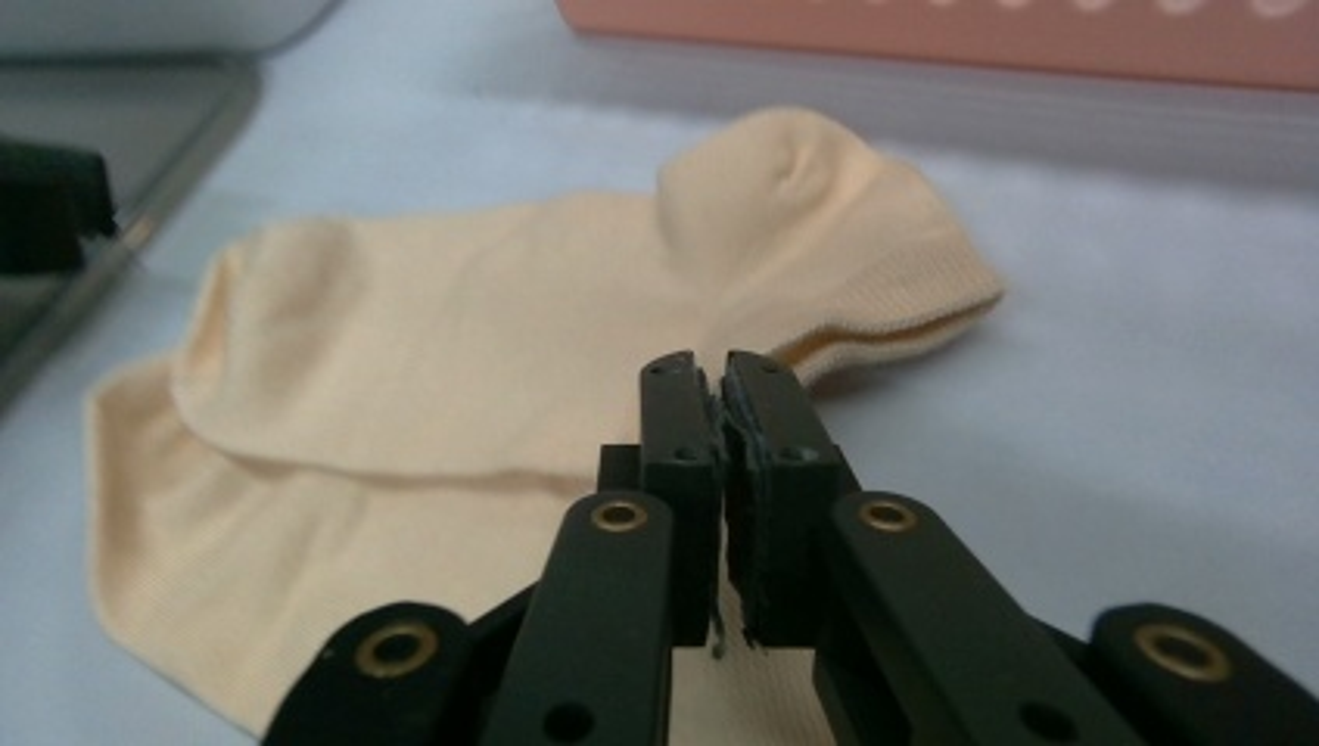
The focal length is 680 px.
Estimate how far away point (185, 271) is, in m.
0.208
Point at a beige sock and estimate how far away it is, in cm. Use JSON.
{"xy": [346, 455], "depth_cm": 14.0}
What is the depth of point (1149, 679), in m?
0.052
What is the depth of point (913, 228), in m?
0.122
